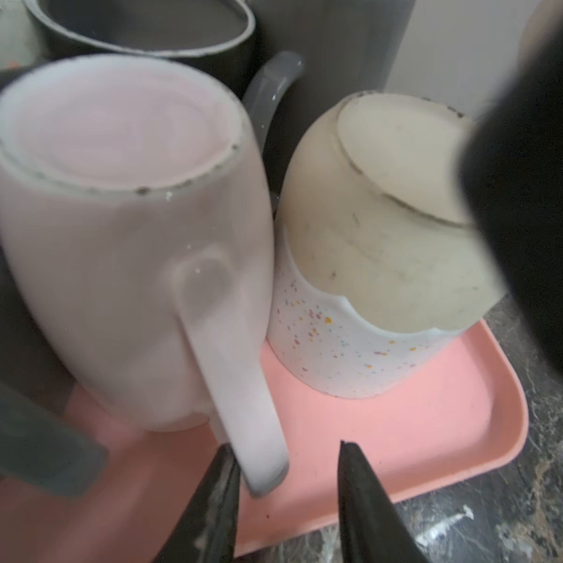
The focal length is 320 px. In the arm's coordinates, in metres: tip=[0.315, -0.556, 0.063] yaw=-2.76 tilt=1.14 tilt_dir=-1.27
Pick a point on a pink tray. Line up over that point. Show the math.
Pink tray: at (444, 429)
Where the gripper would land: (286, 463)
Gap right in the picture ≈ 0.083 m
Gap up in the picture ≈ 0.022 m
Picture right, in the arm's axes = (cos(yaw), sin(yaw)) = (cos(-2.76), sin(-2.76)) = (-0.928, -0.372)
Picture up, in the arm's axes = (-sin(yaw), cos(yaw)) = (0.372, -0.928)
Move = gap right × picture right + gap up × picture up = 0.083 × (-0.928, -0.372) + 0.022 × (0.372, -0.928) = (-0.069, -0.051) m
Goal = tip + move = (0.315, -0.556) + (-0.069, -0.051) = (0.246, -0.607) m
Distance to move = √((-0.069)² + (-0.051)²) = 0.086 m
Lined up before the move (within 0.02 m)? 0.086 ≥ 0.02, so no
